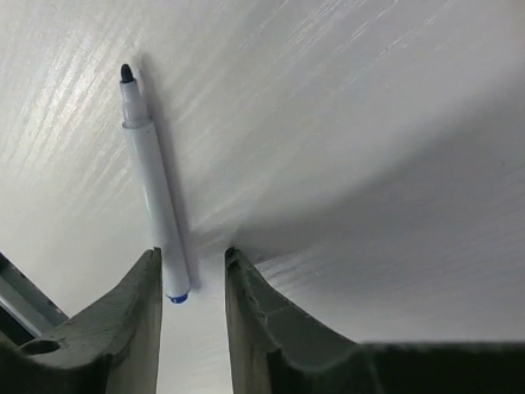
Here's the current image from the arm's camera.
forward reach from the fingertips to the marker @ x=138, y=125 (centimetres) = 1.9
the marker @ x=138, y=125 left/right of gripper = left
